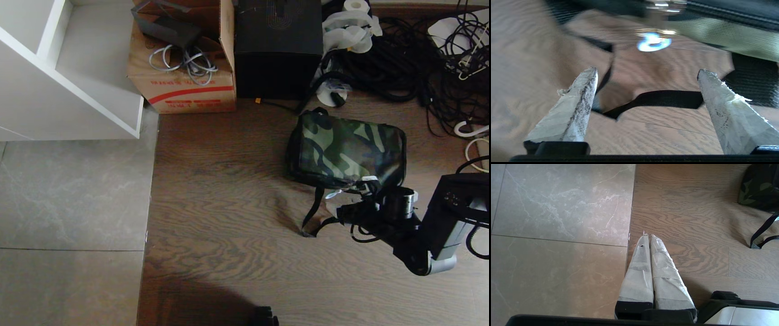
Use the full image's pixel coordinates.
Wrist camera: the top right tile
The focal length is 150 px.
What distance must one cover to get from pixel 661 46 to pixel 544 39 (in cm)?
21.1

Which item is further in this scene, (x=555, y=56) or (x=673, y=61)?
(x=555, y=56)

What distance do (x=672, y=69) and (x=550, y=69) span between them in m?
0.224

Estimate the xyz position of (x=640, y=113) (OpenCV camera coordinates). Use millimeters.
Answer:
(8, 57, 256)

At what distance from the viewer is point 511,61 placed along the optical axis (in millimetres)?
290

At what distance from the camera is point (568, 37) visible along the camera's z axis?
25.1cm

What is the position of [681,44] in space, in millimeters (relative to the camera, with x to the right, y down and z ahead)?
(67, -54, 213)

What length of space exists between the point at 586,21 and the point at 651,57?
0.403ft

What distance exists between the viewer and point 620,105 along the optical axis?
0.260m

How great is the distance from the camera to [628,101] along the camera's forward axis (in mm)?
255

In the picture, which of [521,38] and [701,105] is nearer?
[701,105]

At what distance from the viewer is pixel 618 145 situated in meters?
0.282

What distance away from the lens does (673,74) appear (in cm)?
22.9

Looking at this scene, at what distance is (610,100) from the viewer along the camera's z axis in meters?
0.262

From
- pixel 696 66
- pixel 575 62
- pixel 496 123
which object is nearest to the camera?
pixel 696 66

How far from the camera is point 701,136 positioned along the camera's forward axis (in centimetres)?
24.0

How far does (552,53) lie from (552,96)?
86 mm

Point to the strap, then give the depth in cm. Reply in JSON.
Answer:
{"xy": [666, 99], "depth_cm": 23.8}
